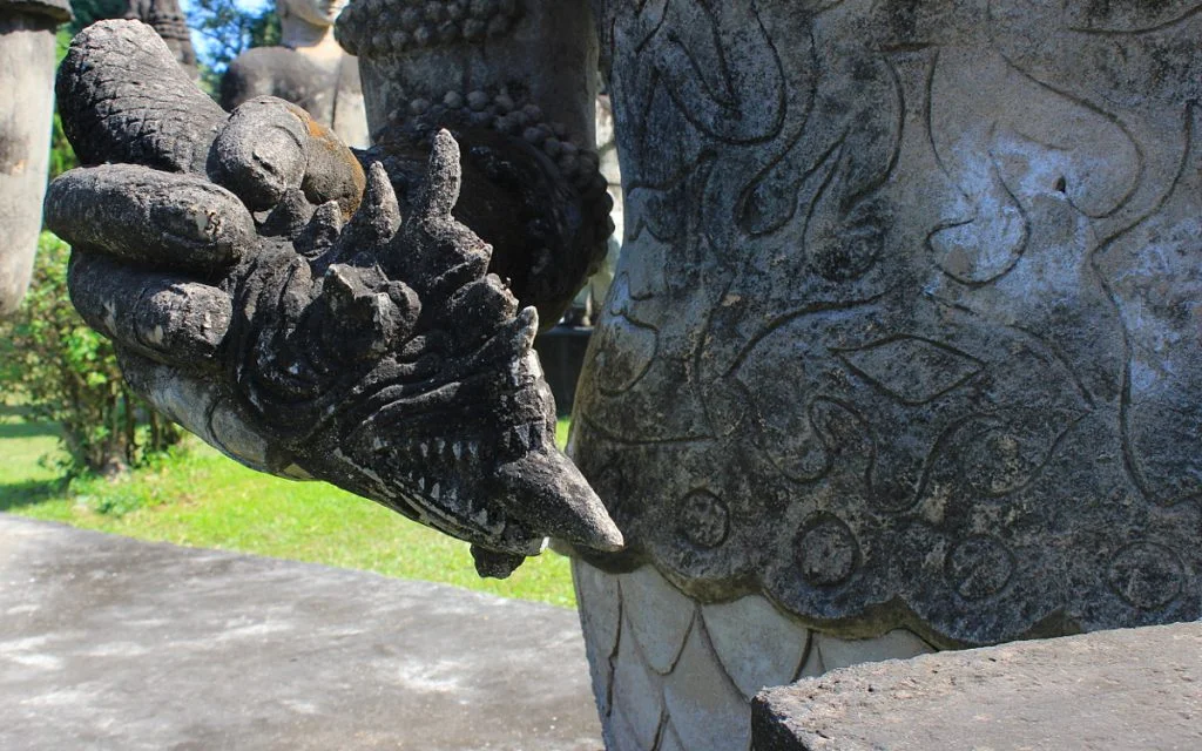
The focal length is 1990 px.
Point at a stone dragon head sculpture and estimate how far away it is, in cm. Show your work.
Pixel: (311, 305)
Opposite edges: (61, 89), (619, 546)
Apparent span = √((619 - 61)² + (546 - 89)²) = 721 px
Actual span ≈ 55.0 cm
Distance = focal length × actual span / apparent span = 1990 × 55.0 / 721 = 151.8 cm
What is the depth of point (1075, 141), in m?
1.478
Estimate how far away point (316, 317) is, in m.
1.488
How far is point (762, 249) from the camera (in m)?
1.576
